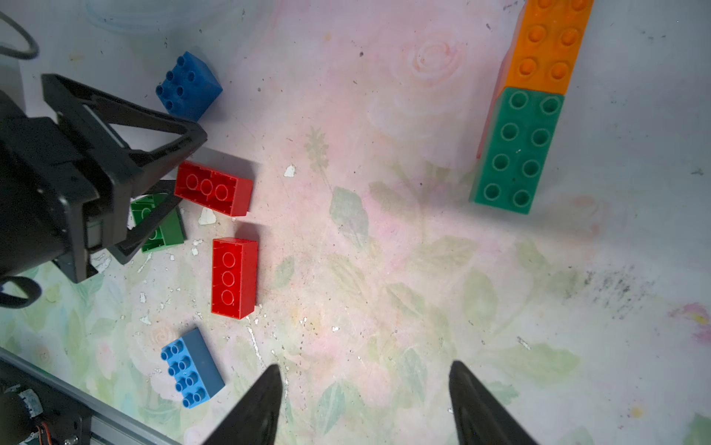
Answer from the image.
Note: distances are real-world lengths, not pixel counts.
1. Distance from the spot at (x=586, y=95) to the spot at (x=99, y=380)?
556 mm.
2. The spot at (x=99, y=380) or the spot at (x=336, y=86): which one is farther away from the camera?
The spot at (x=99, y=380).
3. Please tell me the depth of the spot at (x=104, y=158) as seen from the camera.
134 mm.
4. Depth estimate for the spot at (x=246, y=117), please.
232 mm.
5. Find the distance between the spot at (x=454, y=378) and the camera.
90 mm.
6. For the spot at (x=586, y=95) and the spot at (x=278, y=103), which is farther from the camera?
The spot at (x=278, y=103).
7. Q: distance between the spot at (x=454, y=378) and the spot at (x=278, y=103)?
231 mm.
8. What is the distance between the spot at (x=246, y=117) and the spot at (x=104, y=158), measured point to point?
120 mm.
